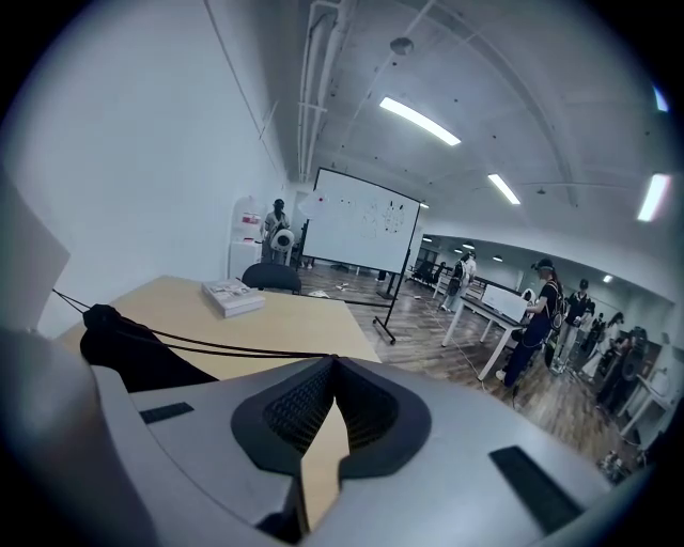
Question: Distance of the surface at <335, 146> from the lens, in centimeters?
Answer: 349.3 cm

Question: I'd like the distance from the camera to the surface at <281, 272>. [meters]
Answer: 1.160 m

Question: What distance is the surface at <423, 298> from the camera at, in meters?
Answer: 3.948 m

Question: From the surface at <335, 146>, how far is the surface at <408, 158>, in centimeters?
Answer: 189.4 cm

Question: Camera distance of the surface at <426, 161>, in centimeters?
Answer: 314.7 cm

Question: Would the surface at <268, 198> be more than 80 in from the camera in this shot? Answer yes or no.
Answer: yes

